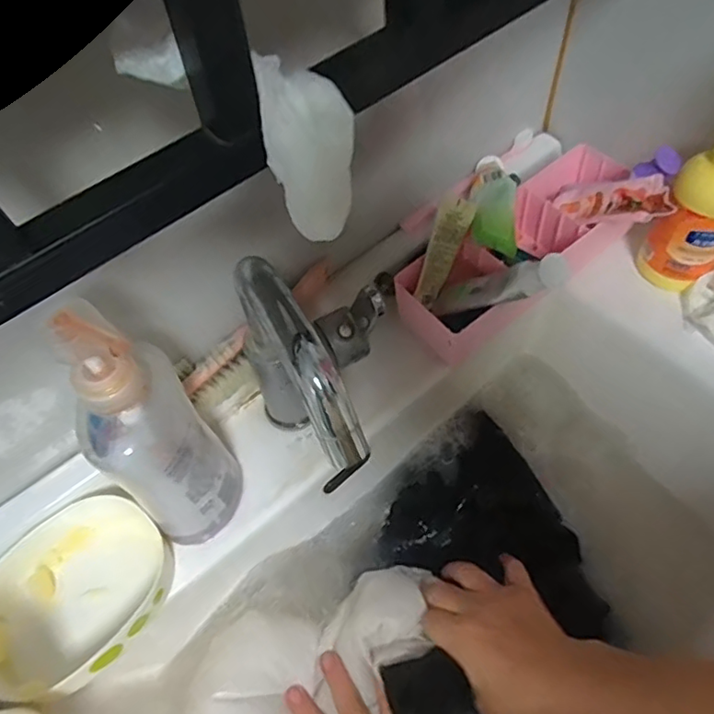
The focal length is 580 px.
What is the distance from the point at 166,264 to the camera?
1.451 feet

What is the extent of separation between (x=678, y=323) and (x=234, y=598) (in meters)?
0.46

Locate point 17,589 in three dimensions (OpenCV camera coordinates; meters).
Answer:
(-0.250, 0.171, 0.427)

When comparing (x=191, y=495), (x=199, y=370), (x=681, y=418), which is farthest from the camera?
(x=681, y=418)

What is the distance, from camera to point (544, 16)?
21.07 inches

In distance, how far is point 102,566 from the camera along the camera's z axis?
17.35 inches

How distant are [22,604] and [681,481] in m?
0.56

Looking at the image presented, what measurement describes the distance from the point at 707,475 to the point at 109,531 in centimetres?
50.9

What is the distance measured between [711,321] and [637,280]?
7.8cm

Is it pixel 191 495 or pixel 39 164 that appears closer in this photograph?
pixel 39 164

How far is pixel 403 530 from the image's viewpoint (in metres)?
0.54

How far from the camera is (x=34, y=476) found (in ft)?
1.62

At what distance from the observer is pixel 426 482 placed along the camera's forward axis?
0.56m

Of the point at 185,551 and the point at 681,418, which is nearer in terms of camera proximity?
the point at 185,551

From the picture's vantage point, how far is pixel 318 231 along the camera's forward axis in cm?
24.9

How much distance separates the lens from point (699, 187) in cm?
46.9

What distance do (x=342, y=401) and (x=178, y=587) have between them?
0.757 feet

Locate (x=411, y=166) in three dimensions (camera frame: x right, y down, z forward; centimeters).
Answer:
(5.9, -20.4, 62.3)

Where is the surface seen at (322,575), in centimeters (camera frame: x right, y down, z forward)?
(-3.0, 19.0, 50.4)

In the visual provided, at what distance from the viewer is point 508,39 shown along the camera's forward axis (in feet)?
1.81

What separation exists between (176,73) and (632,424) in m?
0.50

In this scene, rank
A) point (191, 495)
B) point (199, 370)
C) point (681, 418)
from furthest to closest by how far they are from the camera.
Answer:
point (681, 418) > point (199, 370) > point (191, 495)

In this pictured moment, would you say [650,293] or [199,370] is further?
[650,293]
